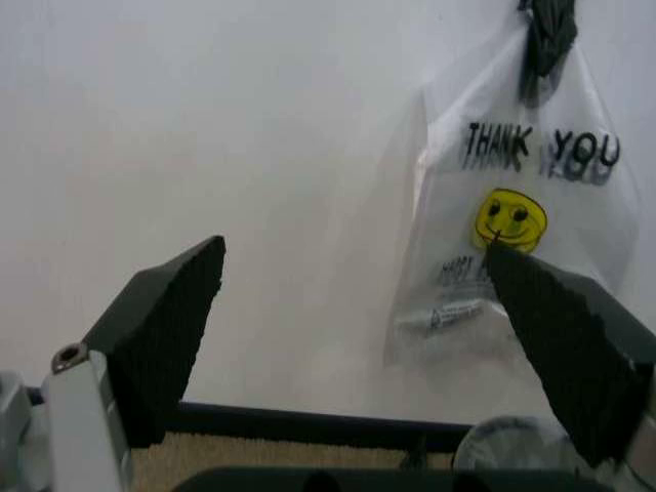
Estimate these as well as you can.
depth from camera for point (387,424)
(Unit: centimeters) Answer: Around 61.8 centimeters.
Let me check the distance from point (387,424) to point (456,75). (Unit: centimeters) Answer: I'd say 46.0 centimeters.
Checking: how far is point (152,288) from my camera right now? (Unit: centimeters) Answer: It's about 9.1 centimeters away.
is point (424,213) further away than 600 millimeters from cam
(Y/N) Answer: N
